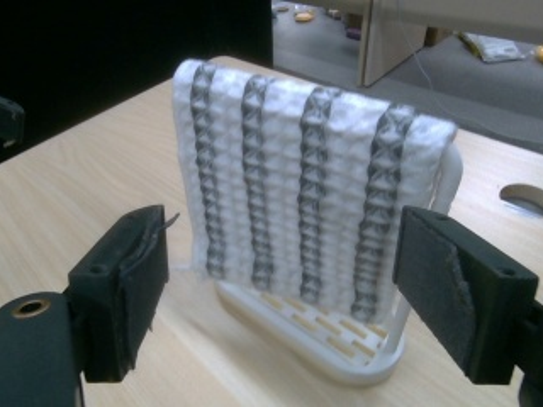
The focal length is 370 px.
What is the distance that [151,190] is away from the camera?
424 mm

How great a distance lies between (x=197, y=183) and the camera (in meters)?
0.228

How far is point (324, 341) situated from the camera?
10.69 inches

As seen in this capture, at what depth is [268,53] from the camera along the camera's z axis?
1.467 m

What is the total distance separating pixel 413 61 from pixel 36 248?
2033mm

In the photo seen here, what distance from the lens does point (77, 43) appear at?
1.034 m

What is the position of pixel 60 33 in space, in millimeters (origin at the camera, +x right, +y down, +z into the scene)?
(-589, -476, 984)

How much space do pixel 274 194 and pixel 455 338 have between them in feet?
0.436

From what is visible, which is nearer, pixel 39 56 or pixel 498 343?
pixel 498 343

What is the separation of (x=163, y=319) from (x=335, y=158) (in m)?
0.219

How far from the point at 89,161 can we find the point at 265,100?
385 millimetres

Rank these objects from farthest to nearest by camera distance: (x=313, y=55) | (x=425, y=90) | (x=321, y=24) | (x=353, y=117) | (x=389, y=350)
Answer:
(x=321, y=24) → (x=313, y=55) → (x=425, y=90) → (x=389, y=350) → (x=353, y=117)

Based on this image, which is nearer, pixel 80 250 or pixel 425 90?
pixel 80 250

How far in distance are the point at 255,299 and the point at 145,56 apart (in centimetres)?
120.5

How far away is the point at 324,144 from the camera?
0.536 ft

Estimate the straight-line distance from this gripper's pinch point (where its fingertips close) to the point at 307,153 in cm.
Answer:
6.7

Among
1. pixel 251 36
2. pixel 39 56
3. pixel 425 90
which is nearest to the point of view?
pixel 39 56

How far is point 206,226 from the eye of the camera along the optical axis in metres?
0.245

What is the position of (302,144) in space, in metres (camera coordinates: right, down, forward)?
(0.014, -0.027, 0.170)

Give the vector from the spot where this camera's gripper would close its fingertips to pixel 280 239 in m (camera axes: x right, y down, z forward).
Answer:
(0.004, 0.016, 0.111)

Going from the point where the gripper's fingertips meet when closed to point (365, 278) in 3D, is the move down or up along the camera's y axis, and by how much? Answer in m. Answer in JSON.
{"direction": "down", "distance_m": 0.036}

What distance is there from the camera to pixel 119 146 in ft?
1.615

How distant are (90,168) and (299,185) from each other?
1.221 ft

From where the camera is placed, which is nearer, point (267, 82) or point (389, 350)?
point (267, 82)

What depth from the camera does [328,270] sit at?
222mm

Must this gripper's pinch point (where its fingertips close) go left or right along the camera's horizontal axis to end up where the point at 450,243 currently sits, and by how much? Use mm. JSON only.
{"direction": "right", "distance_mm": 36}

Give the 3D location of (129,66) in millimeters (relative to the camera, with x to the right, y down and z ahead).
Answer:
(-479, -462, 1213)
